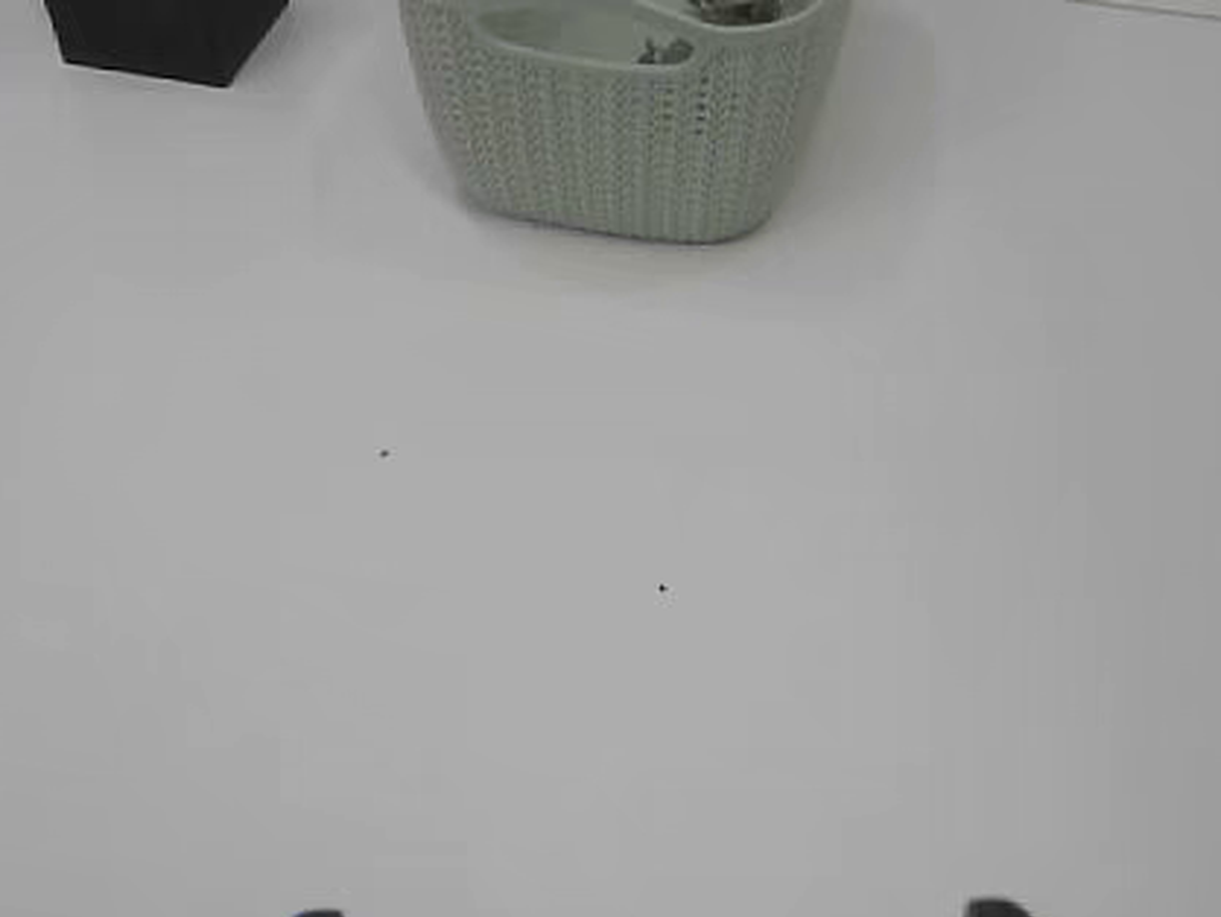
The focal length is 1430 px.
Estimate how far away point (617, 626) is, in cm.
41.4
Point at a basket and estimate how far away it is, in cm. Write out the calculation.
Pixel: (611, 135)
Edge pixels: (430, 122), (813, 122)
Apparent span = 813 - 430 = 383 px
True span: about 13.2 cm
Depth = focal length * true span / apparent span = 1430 * 13.2 / 383 = 49.3 cm
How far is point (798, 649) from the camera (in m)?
0.411
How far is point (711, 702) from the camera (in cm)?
39.9
